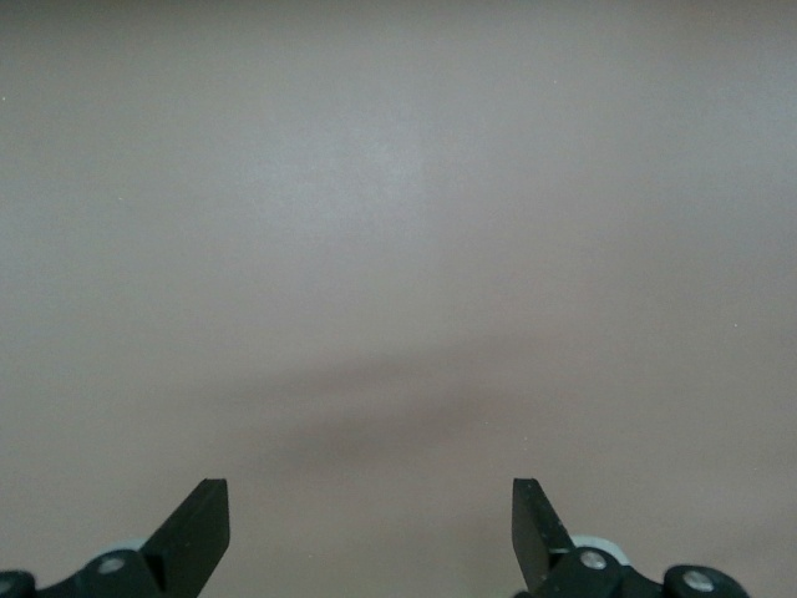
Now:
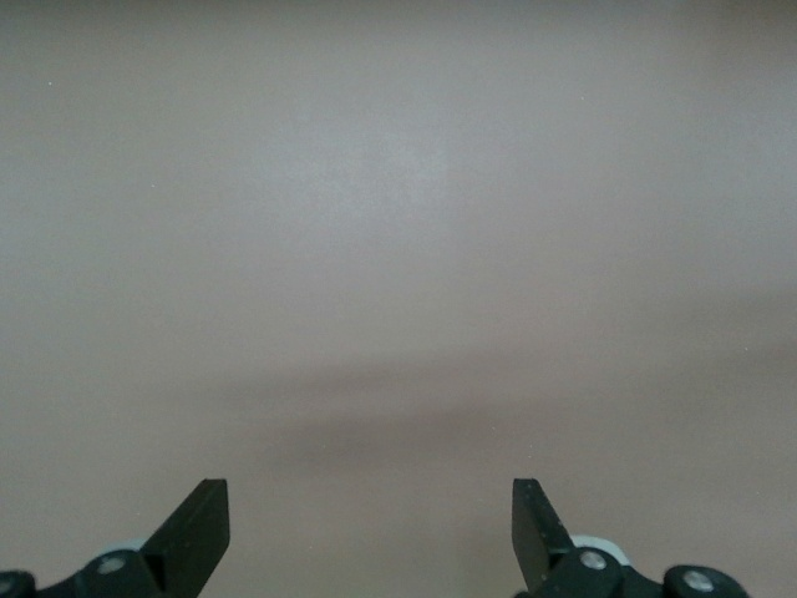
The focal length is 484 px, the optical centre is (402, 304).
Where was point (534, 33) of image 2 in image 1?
[502, 17]
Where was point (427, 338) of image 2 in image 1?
[413, 336]
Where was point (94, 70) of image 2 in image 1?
[49, 82]
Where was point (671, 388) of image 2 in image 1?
[664, 370]
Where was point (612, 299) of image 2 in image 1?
[598, 284]
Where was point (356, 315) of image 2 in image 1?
[340, 318]
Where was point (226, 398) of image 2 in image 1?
[212, 410]
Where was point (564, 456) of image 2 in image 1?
[560, 446]
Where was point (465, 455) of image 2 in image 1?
[459, 452]
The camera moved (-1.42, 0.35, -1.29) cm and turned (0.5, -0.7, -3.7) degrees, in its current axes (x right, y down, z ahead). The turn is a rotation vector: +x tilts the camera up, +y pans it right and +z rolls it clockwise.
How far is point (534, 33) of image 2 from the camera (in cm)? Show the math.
In image 1: (502, 17)
Lens distortion: small
With the camera's turn undone = (502, 17) rotated by (-0.5, 0.7, 3.7) degrees = (526, 29)
Disparity in x = 526 - 534 = -8 px, too small to triangulate
Depth ~ 61.4 cm
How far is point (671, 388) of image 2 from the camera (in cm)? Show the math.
In image 1: (664, 370)
Lens distortion: small
With the camera's turn undone = (664, 370) rotated by (-0.5, 0.7, 3.7) degrees = (667, 392)
Disparity in x = 667 - 671 = -4 px, too small to triangulate
Depth ~ 68.3 cm
